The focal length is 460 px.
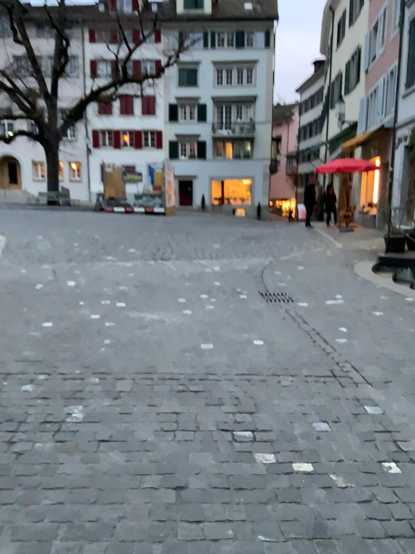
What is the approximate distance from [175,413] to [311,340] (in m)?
1.91

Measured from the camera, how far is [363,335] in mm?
4309

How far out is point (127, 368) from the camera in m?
3.47

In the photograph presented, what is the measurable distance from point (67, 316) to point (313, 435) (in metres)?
2.81

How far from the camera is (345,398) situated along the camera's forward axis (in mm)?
3027

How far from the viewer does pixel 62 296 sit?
4.92 metres

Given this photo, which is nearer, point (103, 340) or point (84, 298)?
point (103, 340)

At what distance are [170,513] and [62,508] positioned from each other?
437 mm

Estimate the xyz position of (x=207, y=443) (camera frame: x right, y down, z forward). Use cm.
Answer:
(0, 91, 240)

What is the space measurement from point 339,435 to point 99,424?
1341 mm

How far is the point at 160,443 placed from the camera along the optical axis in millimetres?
2385

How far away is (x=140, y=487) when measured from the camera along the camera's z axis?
2.01 m

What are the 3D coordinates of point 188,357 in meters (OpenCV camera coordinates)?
(-0.15, 0.71, 3.76)

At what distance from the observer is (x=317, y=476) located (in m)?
2.15

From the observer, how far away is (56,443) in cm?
235

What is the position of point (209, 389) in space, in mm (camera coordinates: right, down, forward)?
(21, 806, 3113)

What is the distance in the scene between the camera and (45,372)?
333 cm

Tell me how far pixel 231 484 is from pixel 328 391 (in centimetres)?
130

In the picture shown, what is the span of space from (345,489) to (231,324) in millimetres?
2556
